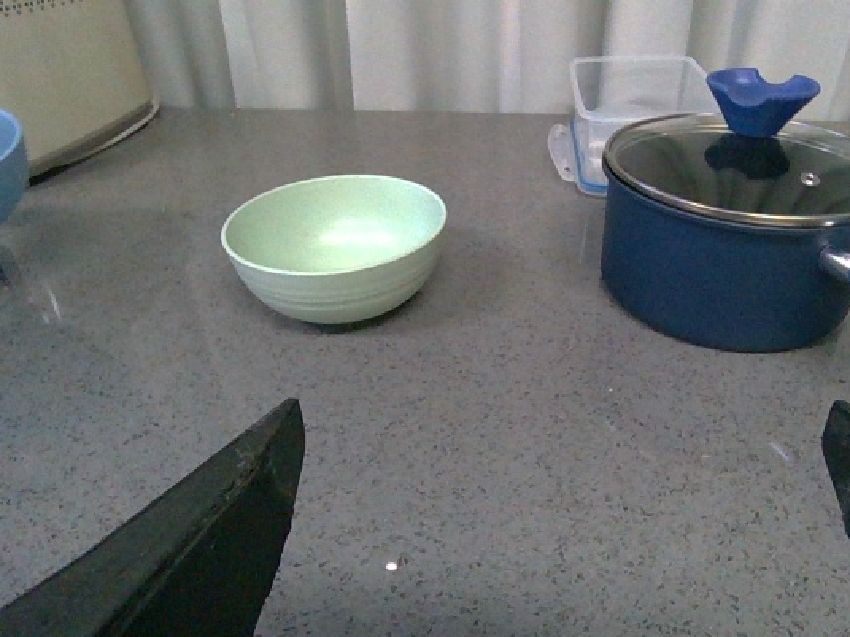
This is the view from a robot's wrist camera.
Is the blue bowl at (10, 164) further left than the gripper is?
Yes
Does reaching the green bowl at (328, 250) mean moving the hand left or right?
left
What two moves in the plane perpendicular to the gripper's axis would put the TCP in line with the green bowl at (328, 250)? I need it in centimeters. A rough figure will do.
left by 13; down by 14
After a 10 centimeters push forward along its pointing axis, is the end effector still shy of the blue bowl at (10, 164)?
Yes
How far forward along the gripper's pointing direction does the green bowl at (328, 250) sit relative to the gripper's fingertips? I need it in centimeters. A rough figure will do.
32
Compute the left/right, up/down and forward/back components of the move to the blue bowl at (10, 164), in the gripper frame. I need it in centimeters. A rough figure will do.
left by 29; down by 6; forward by 27
